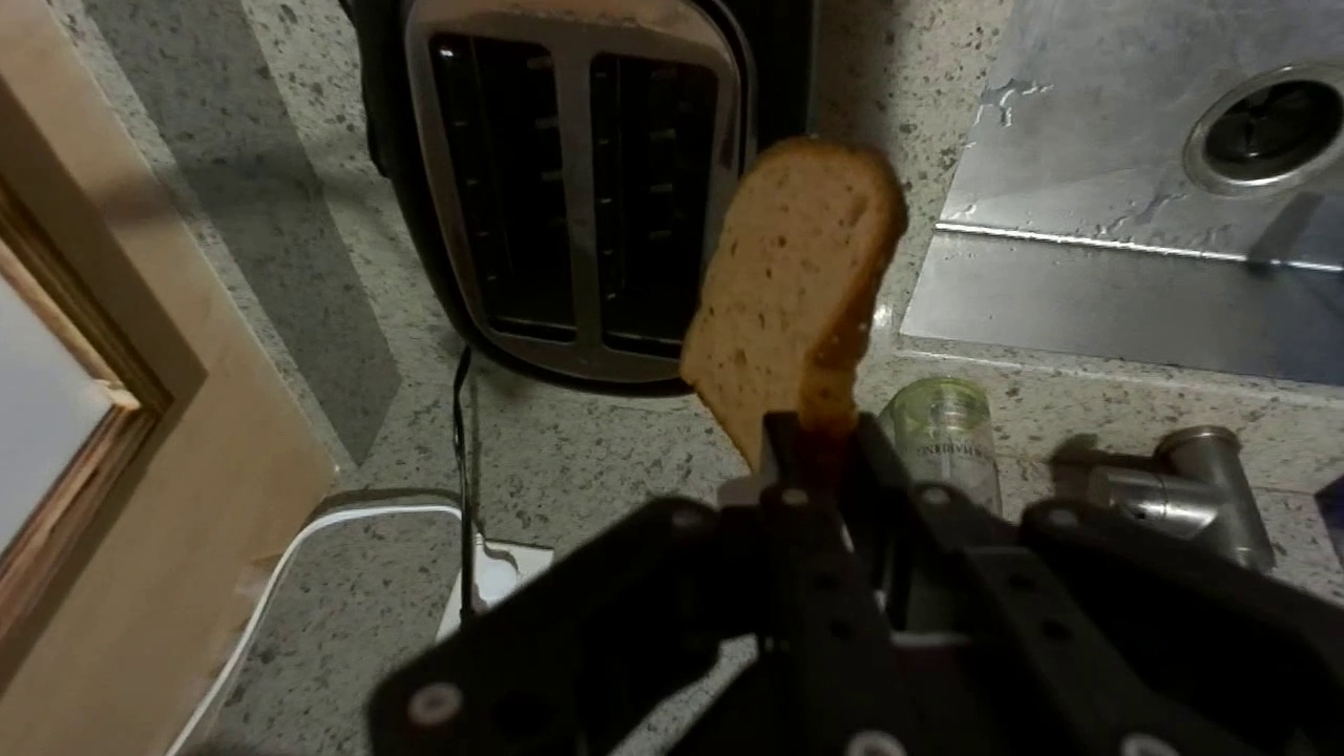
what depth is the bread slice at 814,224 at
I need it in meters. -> Approx. 0.155 m.
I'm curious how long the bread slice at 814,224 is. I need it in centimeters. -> Approx. 7.2 cm.
